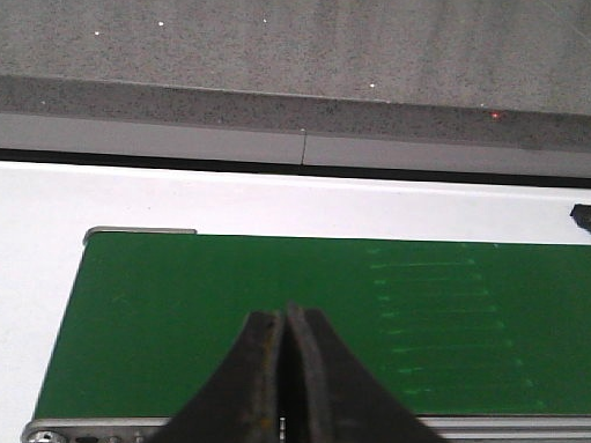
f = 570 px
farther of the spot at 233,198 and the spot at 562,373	The spot at 233,198
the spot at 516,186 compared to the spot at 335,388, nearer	The spot at 335,388
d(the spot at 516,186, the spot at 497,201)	4.4 centimetres
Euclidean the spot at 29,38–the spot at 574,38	65.7 centimetres
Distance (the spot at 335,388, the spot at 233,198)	49.2 centimetres
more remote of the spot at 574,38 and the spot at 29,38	The spot at 574,38
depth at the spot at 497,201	61.1 centimetres
